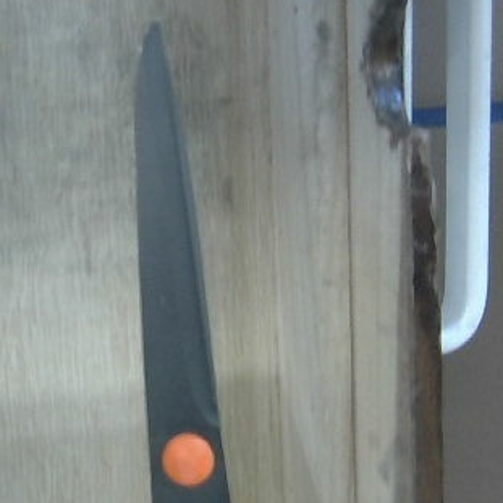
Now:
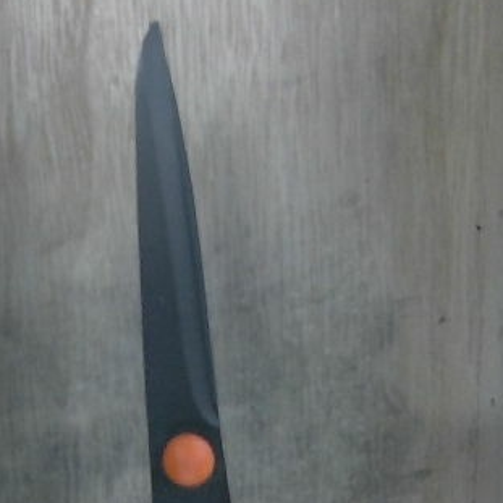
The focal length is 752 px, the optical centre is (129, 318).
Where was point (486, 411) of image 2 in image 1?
[272, 46]
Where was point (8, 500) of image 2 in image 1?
out of view
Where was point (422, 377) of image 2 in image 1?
[219, 19]
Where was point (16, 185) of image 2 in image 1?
out of view
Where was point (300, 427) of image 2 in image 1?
[119, 54]
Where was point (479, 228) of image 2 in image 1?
out of view
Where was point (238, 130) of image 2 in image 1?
out of view
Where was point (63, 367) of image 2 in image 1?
out of view
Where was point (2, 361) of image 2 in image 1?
out of view
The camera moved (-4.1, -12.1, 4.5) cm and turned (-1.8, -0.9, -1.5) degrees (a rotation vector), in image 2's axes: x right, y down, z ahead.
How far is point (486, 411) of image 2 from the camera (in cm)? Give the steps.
Match in image 1: (272, 46)
Lens distortion: small
With the camera's turn undone = (272, 46) rotated by (1.8, 0.9, 1.5) degrees = (294, 22)
Shift in y = 22 - 411 = -389 px
Pixels from centre = 22 - 318 = -296 px
Depth = (focal length * move down - pixels from centre * move ahead) / shift = (752 * (-12.1) - (-296) * 4.5) / (-389) = (-9099.2 - (-1332)) / (-389) = -7767.2 / (-389) = 20.0 cm
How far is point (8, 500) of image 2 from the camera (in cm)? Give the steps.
Match in image 1: out of view, so can't triangulate
Estimated depth ~ 18.4 cm
